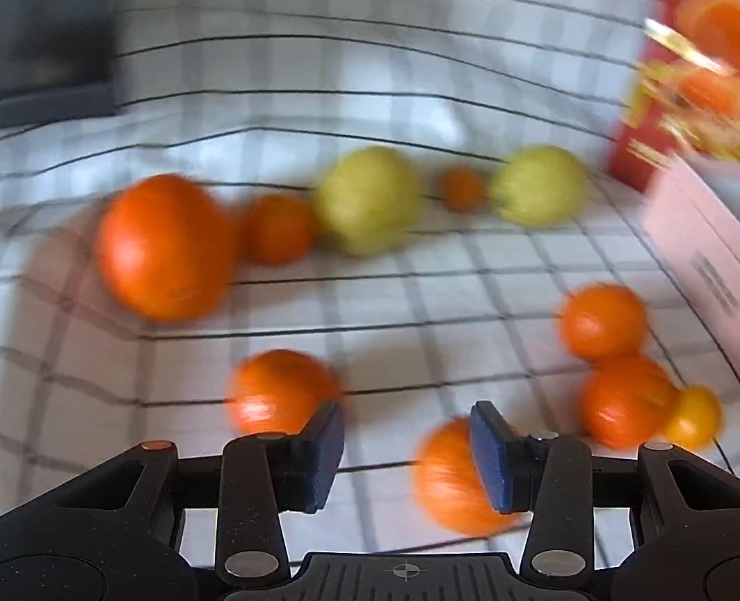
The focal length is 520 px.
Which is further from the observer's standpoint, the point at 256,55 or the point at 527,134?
the point at 527,134

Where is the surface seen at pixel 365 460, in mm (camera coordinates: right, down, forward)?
(-2, 68, 215)

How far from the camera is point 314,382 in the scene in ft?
0.66

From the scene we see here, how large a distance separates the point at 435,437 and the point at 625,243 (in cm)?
24.7

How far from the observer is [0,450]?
0.16 m

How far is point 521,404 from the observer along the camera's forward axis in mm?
241

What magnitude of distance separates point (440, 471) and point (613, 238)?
0.26 metres

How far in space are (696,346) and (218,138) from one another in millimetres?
333

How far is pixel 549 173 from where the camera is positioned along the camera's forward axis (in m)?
0.31

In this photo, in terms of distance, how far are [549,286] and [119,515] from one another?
0.924ft

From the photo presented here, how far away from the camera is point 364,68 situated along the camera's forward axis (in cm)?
32.3

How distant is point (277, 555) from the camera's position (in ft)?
0.21

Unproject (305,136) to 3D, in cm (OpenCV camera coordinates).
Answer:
(-4.2, -10.4, 32.0)

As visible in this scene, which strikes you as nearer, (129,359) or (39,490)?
(39,490)

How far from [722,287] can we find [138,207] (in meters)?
0.34

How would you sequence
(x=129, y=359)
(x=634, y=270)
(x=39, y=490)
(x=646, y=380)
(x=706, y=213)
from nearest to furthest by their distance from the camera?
(x=39, y=490) → (x=646, y=380) → (x=129, y=359) → (x=706, y=213) → (x=634, y=270)

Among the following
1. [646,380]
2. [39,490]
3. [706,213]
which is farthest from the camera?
[706,213]

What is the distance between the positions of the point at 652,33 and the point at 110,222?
0.40 m

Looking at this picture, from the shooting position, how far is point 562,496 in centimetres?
7.6

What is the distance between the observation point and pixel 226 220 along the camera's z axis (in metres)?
0.24

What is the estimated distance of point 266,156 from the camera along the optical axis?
1.032 ft

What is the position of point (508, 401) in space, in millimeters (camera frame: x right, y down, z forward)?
(67, 49, 243)

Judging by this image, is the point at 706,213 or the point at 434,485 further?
the point at 706,213
